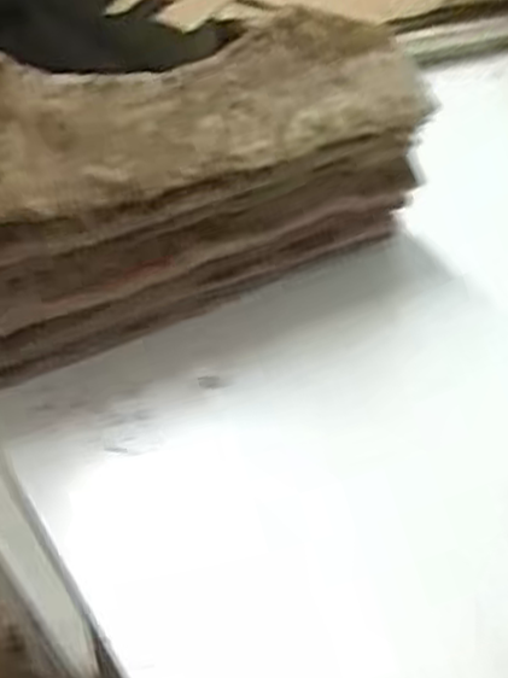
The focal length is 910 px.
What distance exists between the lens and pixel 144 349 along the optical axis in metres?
0.604

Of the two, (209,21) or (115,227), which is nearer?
(115,227)

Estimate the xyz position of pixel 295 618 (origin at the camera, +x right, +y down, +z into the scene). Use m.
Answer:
(0.029, 0.199, 0.634)

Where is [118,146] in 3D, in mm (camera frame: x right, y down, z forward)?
(-81, -114, 563)

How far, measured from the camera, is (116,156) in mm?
559

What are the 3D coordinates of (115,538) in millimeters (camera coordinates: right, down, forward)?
(-88, 127, 570)

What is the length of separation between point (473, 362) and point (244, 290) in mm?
164

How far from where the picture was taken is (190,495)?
22.83 inches

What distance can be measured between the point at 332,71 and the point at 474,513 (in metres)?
0.308

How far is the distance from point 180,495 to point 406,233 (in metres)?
0.273

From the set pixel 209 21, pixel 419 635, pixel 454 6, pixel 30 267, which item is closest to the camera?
pixel 30 267

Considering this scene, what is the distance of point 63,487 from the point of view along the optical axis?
535mm

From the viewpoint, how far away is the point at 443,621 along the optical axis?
24.96 inches

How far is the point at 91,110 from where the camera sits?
577 millimetres

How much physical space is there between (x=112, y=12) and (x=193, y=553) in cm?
91.1

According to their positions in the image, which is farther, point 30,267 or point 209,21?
point 209,21

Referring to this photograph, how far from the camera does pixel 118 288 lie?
54.8 centimetres

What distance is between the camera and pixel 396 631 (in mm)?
637

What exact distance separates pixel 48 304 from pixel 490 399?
0.919 feet

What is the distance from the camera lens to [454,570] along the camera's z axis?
626 mm

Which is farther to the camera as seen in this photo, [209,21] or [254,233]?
[209,21]

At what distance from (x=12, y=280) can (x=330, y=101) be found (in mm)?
245

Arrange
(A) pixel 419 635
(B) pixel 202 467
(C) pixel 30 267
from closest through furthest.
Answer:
(C) pixel 30 267 < (B) pixel 202 467 < (A) pixel 419 635
